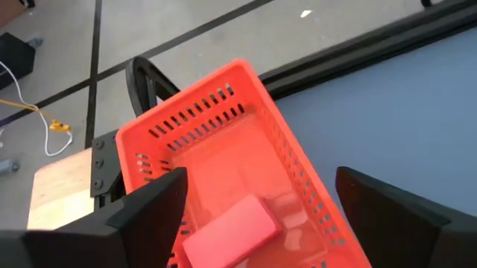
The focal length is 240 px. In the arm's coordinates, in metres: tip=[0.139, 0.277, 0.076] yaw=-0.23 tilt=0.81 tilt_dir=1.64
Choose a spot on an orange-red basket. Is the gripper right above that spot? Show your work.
Orange-red basket: pixel (223, 97)
Where the gripper would land: (285, 203)
Gap right in the image ≈ -0.038 m
Gap up in the image ≈ 0.079 m
Image right, in the arm's axes = (cos(yaw), sin(yaw)) = (cos(-0.23), sin(-0.23)) = (0.974, -0.228)
Image up, in the arm's axes = (-sin(yaw), cos(yaw)) = (0.228, 0.974)
Move = gap right × image right + gap up × image up = -0.038 × (0.974, -0.228) + 0.079 × (0.228, 0.974) = (-0.019, 0.086) m
New position = tip + move = (0.139, 0.277) + (-0.019, 0.086) = (0.120, 0.363) m
Length of the move = √((-0.019)² + 0.086²) = 0.088 m
Lined up (within 0.02 m)? 0.088 ≥ 0.02, so no
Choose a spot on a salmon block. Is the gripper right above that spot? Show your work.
Salmon block: pixel (231, 229)
Where the gripper would land: (285, 203)
Gap right in the image ≈ -0.031 m
Gap up in the image ≈ -0.020 m
Image right, in the arm's axes = (cos(yaw), sin(yaw)) = (cos(-0.23), sin(-0.23)) = (0.974, -0.228)
Image up, in the arm's axes = (-sin(yaw), cos(yaw)) = (0.228, 0.974)
Move = gap right × image right + gap up × image up = -0.031 × (0.974, -0.228) + (-0.020) × (0.228, 0.974) = (-0.035, -0.012) m
New position = tip + move = (0.139, 0.277) + (-0.035, -0.012) = (0.104, 0.265) m
Length of the move = √((-0.035)² + (-0.012)²) = 0.037 m
Lined up (within 0.02 m)? 0.037 ≥ 0.02, so no
